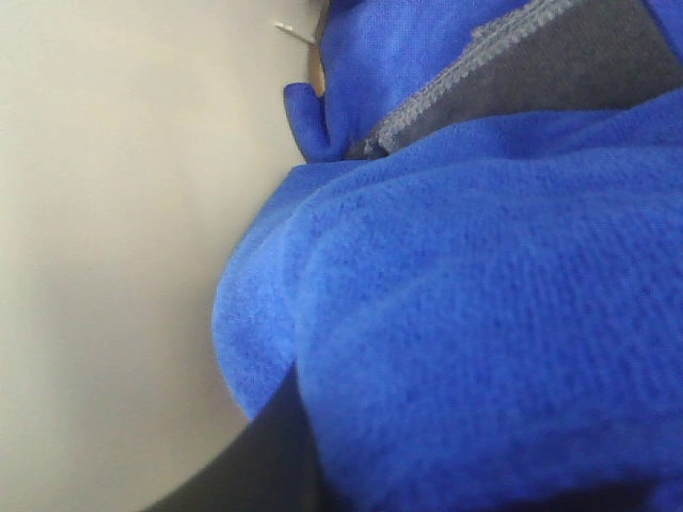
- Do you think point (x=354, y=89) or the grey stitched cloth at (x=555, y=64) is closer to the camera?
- the grey stitched cloth at (x=555, y=64)
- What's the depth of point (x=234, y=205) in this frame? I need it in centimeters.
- 21.0 centimetres
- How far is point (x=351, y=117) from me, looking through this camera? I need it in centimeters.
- 23.9 centimetres
